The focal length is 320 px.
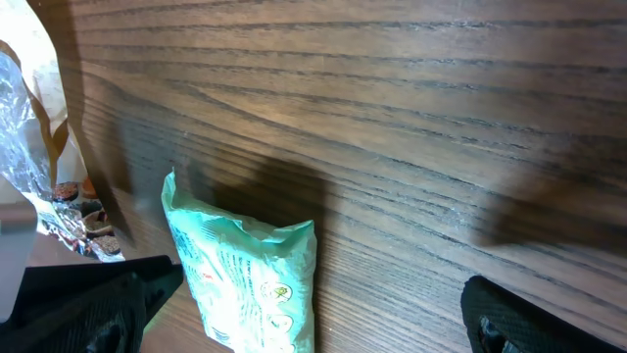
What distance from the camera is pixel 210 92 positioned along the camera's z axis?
5.15 inches

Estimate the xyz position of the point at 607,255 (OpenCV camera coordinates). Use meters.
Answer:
(0.082, 0.022, 0.087)

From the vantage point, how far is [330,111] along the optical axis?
0.108 m

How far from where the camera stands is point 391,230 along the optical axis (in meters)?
0.119

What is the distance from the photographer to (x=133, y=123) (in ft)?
0.547

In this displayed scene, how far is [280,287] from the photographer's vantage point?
0.423 feet

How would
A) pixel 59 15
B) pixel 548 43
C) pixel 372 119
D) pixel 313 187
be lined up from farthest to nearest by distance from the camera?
pixel 59 15 → pixel 313 187 → pixel 372 119 → pixel 548 43

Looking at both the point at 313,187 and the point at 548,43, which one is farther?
the point at 313,187

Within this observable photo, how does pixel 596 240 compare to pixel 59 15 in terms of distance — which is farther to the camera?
pixel 59 15

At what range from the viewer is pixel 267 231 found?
0.422ft

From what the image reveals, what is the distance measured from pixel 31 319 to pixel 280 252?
111 mm

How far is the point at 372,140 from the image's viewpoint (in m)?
0.105

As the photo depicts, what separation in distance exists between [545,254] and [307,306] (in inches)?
3.61

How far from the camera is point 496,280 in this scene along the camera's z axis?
107 millimetres

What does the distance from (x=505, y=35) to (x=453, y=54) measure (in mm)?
12

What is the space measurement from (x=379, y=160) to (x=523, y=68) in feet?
0.154

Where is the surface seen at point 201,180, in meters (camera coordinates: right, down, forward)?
(-0.056, 0.003, 0.161)
